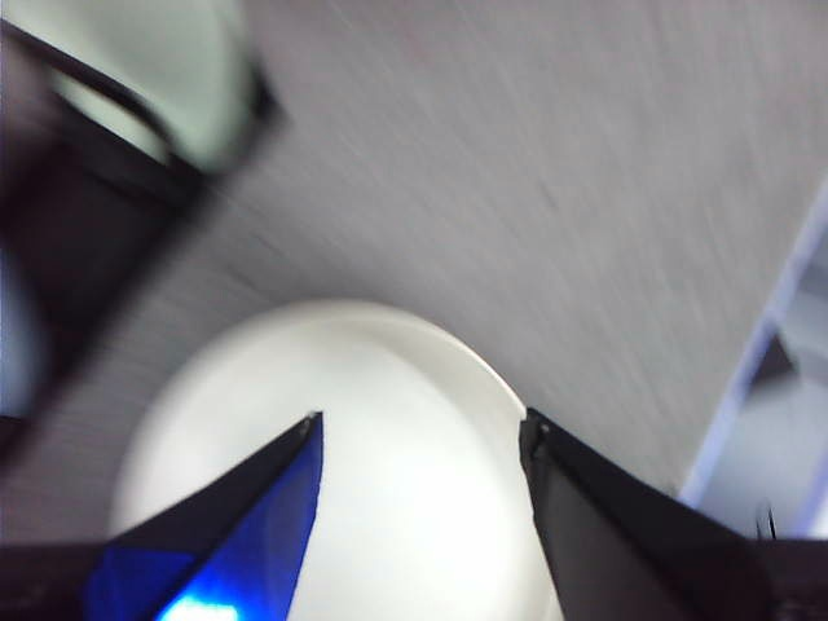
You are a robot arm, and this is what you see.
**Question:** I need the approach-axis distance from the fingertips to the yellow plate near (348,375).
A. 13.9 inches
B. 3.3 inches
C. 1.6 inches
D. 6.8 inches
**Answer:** D

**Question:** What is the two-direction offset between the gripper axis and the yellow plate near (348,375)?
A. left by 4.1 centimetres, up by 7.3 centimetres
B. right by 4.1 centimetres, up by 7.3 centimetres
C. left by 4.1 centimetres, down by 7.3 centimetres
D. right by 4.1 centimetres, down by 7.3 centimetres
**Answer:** C

